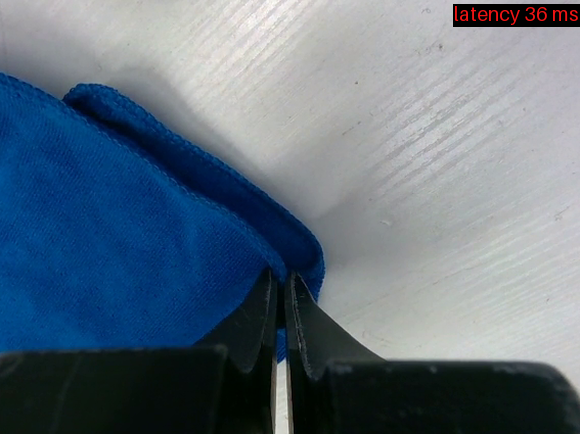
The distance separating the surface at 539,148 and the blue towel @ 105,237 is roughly 15.4 centimetres.
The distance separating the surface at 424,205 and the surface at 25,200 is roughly 14.5 centimetres.
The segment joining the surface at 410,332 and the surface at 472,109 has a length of 8.8 centimetres.
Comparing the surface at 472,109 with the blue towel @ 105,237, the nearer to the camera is the surface at 472,109.
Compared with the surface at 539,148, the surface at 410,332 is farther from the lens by 3.2 centimetres.
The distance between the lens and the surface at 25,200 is 14.8 centimetres.
